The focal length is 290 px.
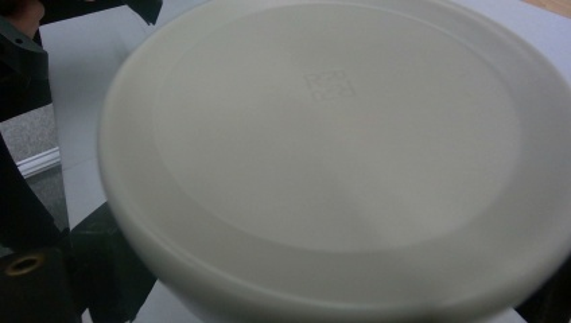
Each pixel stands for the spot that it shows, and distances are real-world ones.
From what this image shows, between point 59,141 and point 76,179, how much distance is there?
1.99 inches

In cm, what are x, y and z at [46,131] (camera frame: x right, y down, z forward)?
(-90.3, -11.4, 109.9)

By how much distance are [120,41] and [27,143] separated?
3.461ft

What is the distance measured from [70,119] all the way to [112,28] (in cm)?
15.3

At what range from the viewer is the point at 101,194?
208mm

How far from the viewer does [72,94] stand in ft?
0.92

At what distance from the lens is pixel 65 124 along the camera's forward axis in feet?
0.84

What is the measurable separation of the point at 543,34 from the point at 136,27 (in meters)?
0.46

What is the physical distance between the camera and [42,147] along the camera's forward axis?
3.467 feet

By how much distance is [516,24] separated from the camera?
0.33 meters

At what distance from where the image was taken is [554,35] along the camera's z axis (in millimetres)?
310

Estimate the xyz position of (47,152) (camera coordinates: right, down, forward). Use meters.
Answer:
(-0.851, -0.030, 1.042)

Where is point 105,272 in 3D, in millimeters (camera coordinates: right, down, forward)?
(-39, 24, 64)

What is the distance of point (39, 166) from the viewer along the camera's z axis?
101.1 cm

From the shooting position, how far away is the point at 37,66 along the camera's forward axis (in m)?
0.15

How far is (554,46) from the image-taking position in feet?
0.98

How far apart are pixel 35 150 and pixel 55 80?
101.1 centimetres
